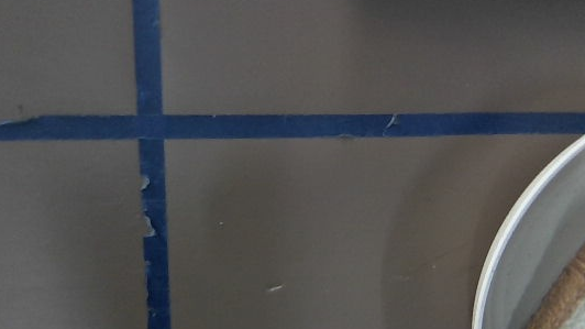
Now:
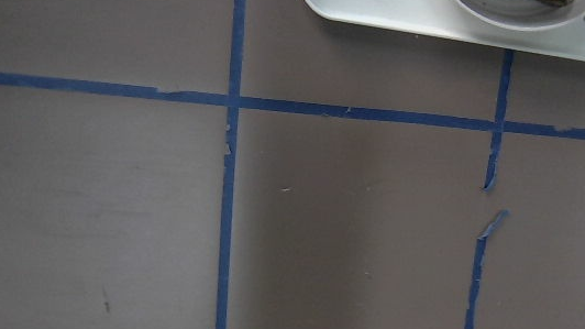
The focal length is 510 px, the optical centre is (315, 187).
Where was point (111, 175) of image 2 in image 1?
out of view
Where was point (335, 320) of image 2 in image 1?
out of view
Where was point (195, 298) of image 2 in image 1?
out of view
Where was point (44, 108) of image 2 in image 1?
out of view
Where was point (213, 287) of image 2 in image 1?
out of view
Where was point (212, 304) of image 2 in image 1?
out of view
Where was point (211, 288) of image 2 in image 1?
out of view
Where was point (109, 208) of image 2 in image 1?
out of view
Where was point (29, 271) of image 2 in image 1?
out of view
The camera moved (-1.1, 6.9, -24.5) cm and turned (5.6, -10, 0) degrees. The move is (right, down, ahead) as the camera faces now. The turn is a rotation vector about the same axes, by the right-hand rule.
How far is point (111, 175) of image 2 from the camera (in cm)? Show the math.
In image 1: out of view, so can't triangulate
Depth: about 46.8 cm
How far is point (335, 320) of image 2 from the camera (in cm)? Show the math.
In image 1: out of view, so can't triangulate
Depth: about 49.1 cm
